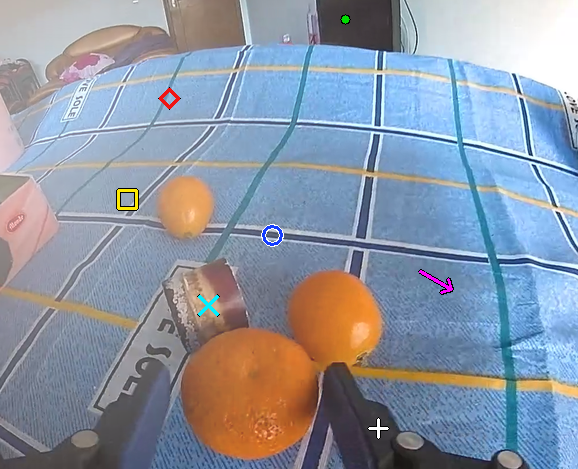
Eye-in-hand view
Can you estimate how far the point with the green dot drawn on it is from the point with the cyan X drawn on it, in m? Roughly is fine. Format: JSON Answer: {"value_m": 1.92}
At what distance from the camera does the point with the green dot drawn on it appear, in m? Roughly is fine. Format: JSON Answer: {"value_m": 1.62}
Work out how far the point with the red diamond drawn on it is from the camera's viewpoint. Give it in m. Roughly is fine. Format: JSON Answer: {"value_m": 0.37}
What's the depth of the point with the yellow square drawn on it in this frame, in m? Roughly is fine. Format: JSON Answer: {"value_m": 0.25}
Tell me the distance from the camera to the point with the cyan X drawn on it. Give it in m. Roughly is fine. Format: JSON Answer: {"value_m": 0.13}
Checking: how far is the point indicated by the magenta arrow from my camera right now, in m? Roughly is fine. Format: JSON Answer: {"value_m": 0.16}
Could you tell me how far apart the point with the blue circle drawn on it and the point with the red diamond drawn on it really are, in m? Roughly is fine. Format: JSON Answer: {"value_m": 0.26}
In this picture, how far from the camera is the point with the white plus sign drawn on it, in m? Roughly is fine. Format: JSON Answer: {"value_m": 0.08}
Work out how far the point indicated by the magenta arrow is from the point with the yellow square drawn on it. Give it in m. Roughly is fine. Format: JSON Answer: {"value_m": 0.22}
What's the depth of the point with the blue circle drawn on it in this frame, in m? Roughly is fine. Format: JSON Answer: {"value_m": 0.21}
